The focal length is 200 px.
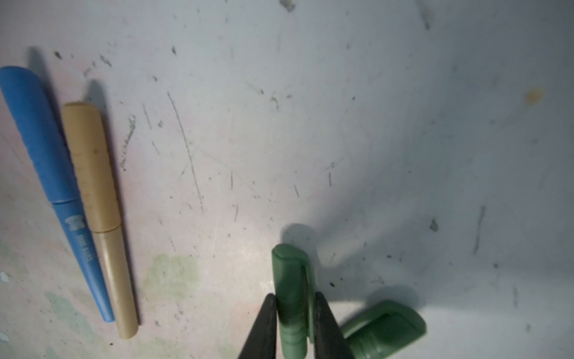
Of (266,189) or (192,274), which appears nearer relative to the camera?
(266,189)

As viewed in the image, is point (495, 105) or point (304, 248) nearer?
point (495, 105)

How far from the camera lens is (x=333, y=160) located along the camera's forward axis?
0.079 metres

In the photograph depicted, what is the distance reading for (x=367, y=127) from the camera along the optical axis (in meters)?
0.073

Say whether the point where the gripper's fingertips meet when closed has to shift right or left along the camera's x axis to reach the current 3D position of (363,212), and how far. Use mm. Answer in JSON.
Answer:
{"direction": "right", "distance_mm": 30}

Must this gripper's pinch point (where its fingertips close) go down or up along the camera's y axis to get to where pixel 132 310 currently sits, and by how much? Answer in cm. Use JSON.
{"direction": "down", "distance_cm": 2.5}

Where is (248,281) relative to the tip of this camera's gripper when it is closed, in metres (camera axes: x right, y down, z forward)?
(-0.023, -0.004, 0.012)

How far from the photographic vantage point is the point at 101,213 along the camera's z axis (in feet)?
0.337

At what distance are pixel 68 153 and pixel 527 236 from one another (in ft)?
0.679

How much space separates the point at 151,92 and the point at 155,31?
2.2cm

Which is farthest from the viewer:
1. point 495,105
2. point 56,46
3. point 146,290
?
point 146,290

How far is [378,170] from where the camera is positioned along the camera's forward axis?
3.01 inches

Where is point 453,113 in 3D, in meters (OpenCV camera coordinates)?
(0.053, -0.022, 0.066)

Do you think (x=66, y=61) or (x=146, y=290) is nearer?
(x=66, y=61)

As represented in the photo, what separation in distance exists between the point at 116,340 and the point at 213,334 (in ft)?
0.305

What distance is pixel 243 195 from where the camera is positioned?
0.303 ft

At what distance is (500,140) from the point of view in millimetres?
65

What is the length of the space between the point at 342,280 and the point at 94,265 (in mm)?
143

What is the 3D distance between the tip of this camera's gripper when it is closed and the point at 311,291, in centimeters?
1.0

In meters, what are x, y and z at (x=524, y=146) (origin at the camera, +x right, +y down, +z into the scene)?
(0.075, -0.012, 0.064)

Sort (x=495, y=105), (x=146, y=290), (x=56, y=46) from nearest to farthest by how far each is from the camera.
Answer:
(x=495, y=105) < (x=56, y=46) < (x=146, y=290)

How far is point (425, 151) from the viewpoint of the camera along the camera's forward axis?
7.1 centimetres

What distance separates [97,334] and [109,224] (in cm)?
11.8

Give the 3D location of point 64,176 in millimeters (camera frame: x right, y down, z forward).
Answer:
(-116, -5, 104)

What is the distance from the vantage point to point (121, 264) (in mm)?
117

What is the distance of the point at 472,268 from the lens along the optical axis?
79 mm

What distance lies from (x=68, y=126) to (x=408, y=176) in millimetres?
142
